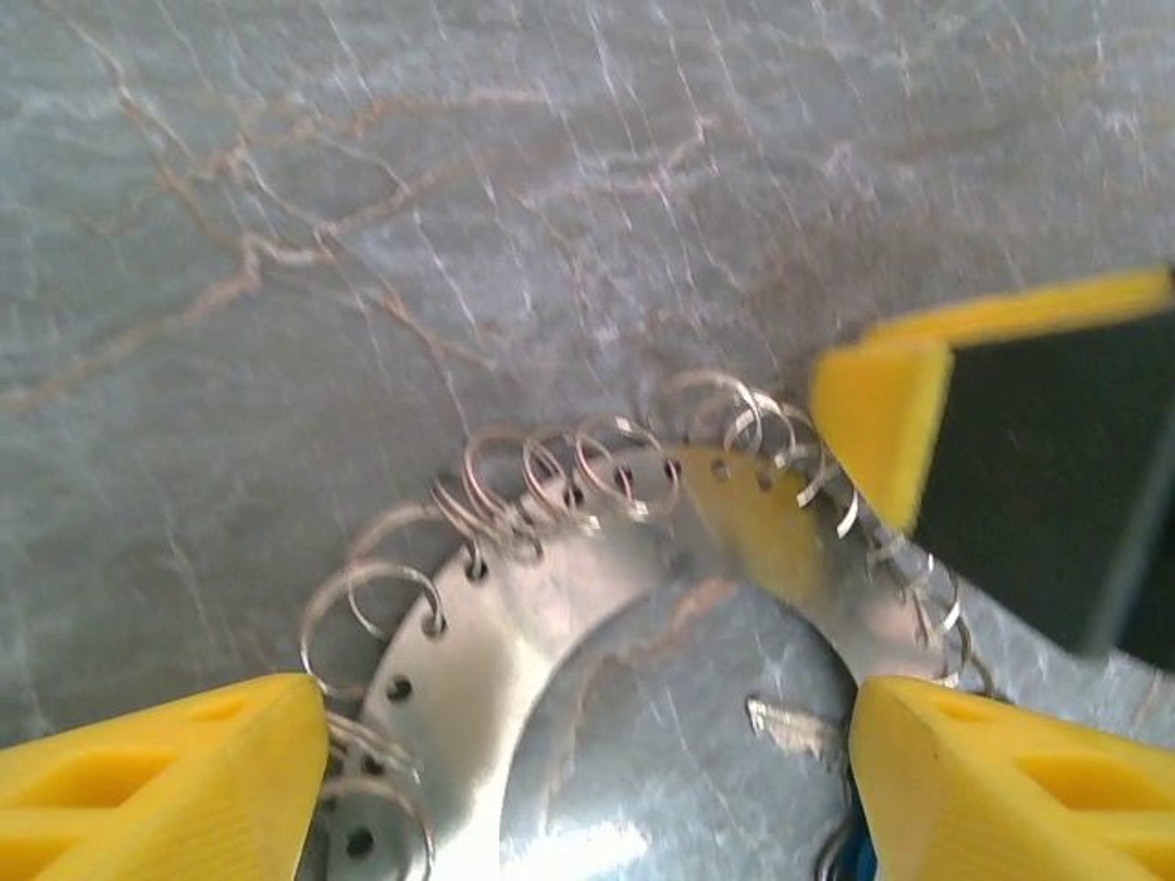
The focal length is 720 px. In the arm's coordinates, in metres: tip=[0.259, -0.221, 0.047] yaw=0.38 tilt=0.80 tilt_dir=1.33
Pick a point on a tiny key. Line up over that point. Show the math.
Tiny key: at (803, 725)
Where the gripper would land: (482, 675)
Error right in the picture ≈ 0.077 m
Error up in the picture ≈ -0.018 m
Picture right, in the arm's axes = (cos(yaw), sin(yaw)) = (cos(0.38), sin(0.38)) = (0.929, 0.371)
Picture up, in the arm's axes = (-sin(yaw), cos(yaw)) = (-0.371, 0.929)
Move = error right * picture right + error up * picture up = 0.077 * (0.929, 0.371) + (-0.018) * (-0.371, 0.929) = (0.078, 0.012) m
Target = tip + move = (0.259, -0.221) + (0.078, 0.012) = (0.337, -0.209) m
Length of the move = sqrt(0.078^2 + 0.012^2) = 0.079 m
Already lined up (within 0.02 m)? 0.079 >= 0.02, so no
